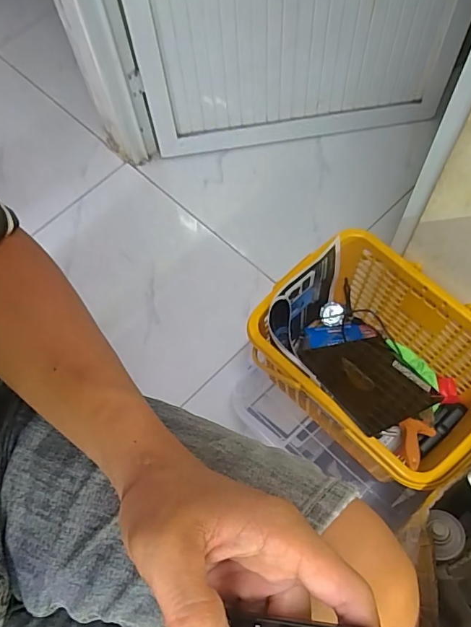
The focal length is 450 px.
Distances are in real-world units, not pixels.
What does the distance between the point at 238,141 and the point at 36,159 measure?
1.800ft

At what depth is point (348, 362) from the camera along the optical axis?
80.8cm

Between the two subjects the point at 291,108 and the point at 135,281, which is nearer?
the point at 135,281

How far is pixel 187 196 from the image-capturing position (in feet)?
4.167

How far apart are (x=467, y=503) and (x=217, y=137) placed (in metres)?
1.022

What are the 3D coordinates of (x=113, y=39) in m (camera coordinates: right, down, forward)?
(-0.233, -0.511, 1.062)

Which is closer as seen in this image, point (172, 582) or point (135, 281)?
point (172, 582)

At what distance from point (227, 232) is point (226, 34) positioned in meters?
0.411

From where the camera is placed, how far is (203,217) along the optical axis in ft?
4.202

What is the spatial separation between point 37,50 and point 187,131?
1.694 feet

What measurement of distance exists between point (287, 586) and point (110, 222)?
3.758ft

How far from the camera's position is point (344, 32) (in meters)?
1.182

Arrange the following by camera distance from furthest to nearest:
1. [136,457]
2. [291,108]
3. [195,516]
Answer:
1. [291,108]
2. [136,457]
3. [195,516]

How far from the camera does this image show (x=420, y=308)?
701 millimetres

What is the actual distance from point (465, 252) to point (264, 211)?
2.402ft

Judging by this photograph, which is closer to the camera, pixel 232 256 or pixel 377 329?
pixel 377 329

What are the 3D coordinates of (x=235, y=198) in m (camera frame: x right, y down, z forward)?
(0.008, -0.270, 1.273)

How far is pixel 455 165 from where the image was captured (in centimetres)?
55.1

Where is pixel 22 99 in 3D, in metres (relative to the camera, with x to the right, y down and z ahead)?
(-0.568, -0.541, 1.430)

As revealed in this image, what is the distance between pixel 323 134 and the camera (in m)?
1.290

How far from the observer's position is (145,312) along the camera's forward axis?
3.612ft

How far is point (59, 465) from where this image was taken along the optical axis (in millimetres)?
321

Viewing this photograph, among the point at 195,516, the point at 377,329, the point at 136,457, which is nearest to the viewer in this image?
the point at 195,516
